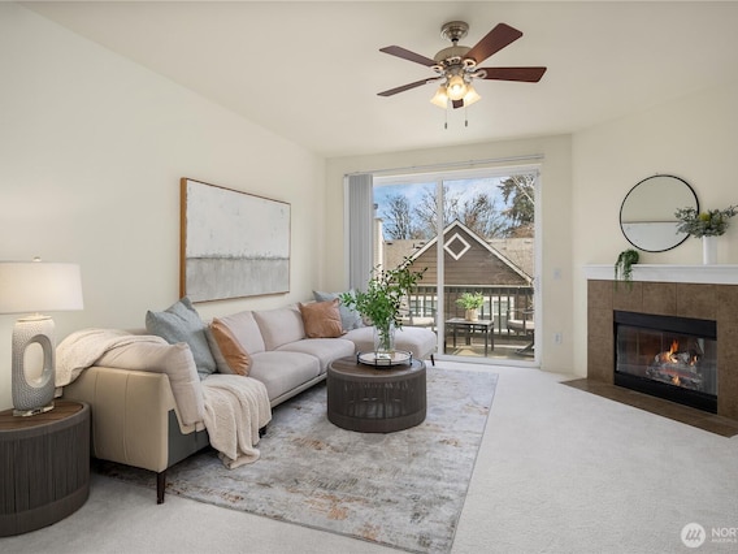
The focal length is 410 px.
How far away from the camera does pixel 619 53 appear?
2768 mm

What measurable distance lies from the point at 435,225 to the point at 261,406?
3404mm

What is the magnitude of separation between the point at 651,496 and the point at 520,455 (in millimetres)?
705

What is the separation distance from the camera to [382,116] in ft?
13.2

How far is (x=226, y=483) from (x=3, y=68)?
2540mm

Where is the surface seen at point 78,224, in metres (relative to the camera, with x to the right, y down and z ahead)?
(-1.81, -0.33, 2.65)

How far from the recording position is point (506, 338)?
16.7ft

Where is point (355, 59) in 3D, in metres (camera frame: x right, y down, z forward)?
(-0.09, -1.53, 2.89)

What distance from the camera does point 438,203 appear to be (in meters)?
5.30

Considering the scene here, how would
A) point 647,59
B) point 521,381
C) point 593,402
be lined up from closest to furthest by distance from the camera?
point 647,59 < point 593,402 < point 521,381

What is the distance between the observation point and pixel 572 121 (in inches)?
163

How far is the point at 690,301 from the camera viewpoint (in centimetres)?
346

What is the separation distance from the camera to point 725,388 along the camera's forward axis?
126 inches

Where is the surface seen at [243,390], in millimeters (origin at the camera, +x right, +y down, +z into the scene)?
(-786, 717, 2625)

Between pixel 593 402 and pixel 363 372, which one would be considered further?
pixel 593 402

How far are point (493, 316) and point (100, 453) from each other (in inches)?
165

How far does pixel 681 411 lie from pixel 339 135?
4.20m

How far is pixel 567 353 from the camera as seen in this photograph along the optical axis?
4636 millimetres

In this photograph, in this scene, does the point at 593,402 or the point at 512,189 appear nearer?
the point at 593,402

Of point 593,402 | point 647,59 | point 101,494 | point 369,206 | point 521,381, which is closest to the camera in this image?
point 101,494

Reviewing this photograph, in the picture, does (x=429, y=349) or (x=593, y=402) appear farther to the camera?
(x=429, y=349)

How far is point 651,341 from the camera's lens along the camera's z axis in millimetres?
3874

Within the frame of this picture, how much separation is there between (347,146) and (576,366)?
3728 mm
